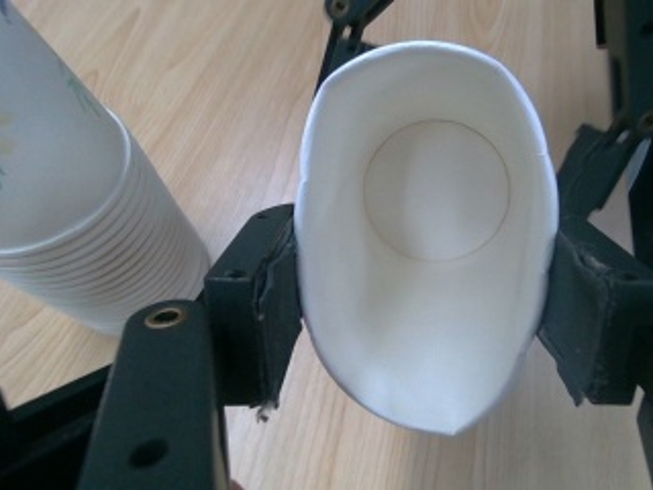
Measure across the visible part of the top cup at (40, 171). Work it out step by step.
Physical size ≈ 6.6 cm
Endpoints: (40, 37), (40, 250)
Size in the image = 250 - 37 = 213 px
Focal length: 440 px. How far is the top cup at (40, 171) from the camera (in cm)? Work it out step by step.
Depth = focal length × physical size / size in the image = 440 × 6.6 / 213 = 13.6 cm
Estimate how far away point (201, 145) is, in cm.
29.1
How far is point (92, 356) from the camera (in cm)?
22.6
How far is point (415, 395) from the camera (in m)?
0.099
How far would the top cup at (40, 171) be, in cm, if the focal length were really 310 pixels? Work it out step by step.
Depth = focal length × physical size / size in the image = 310 × 6.6 / 213 = 9.6 cm
